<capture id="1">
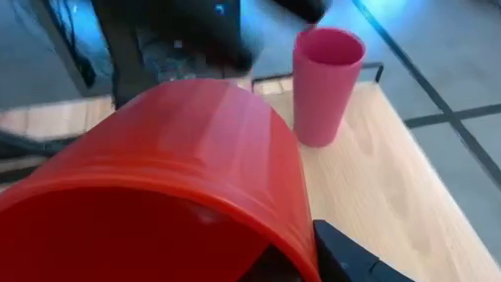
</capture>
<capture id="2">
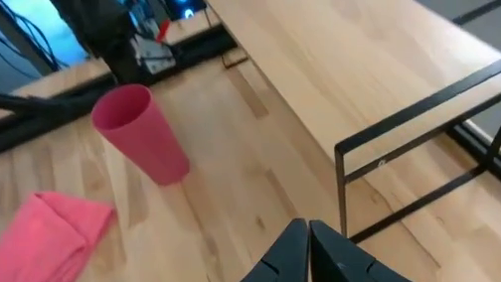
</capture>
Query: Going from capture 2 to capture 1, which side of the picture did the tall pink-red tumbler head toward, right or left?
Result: right
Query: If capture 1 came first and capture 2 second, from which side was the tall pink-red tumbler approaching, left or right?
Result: right
